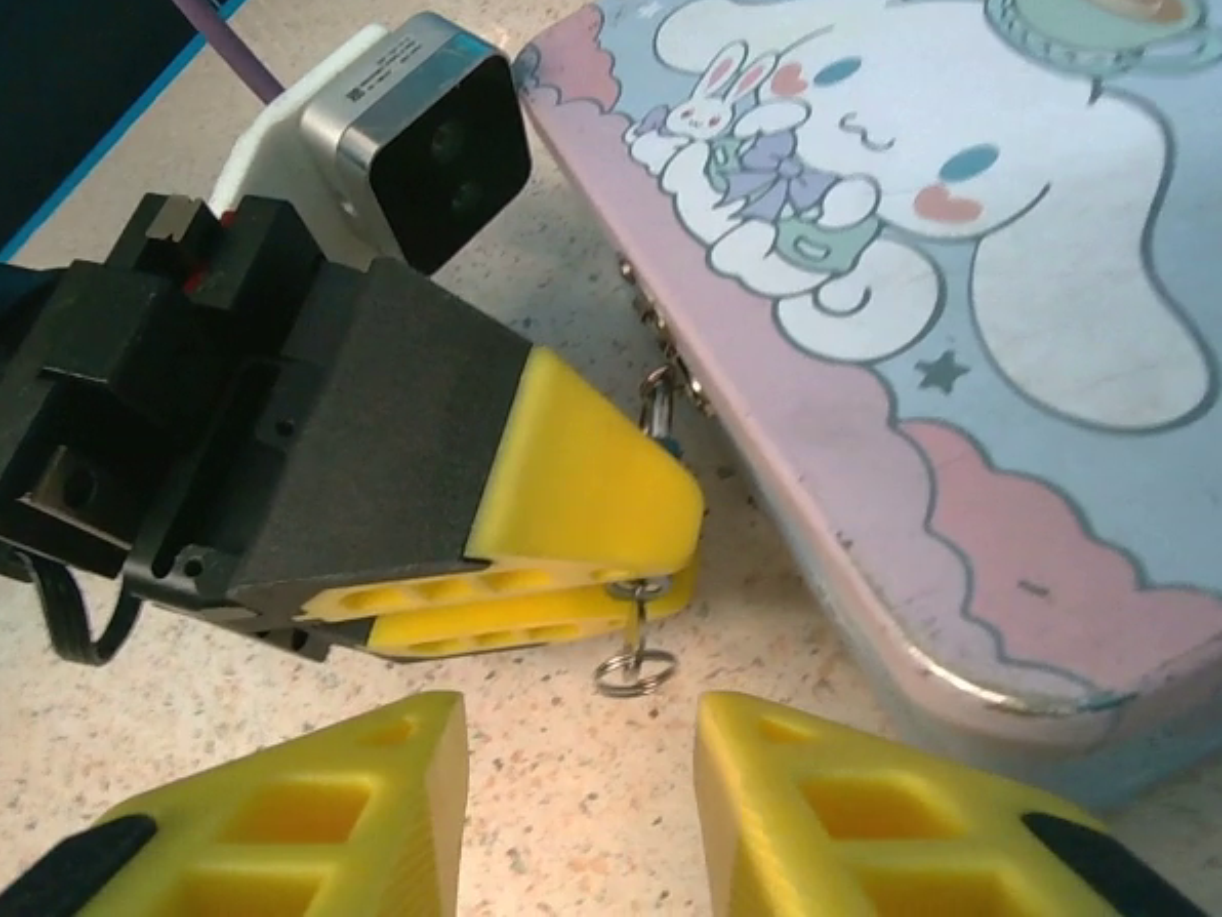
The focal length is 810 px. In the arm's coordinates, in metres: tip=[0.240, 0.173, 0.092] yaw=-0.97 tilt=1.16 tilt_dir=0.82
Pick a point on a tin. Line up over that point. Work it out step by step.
Tin: at (894, 282)
Spot straight below the gripper: (580, 731)
Gap right in the image ≈ 0.048 m
Gap up in the image ≈ 0.051 m
Image right, in the arm's axes = (cos(yaw), sin(yaw)) = (cos(-0.97), sin(-0.97)) = (0.565, -0.825)
Image up, in the arm's axes = (-sin(yaw), cos(yaw)) = (0.825, 0.565)
Move = gap right × image right + gap up × image up = 0.048 × (0.565, -0.825) + 0.051 × (0.825, 0.565) = (0.069, -0.011) m
New position = tip + move = (0.240, 0.173) + (0.069, -0.011) = (0.309, 0.162) m
Length of the move = √(0.069² + (-0.011)²) = 0.070 m
Already lined up (within 0.02 m)? 0.070 ≥ 0.02, so no
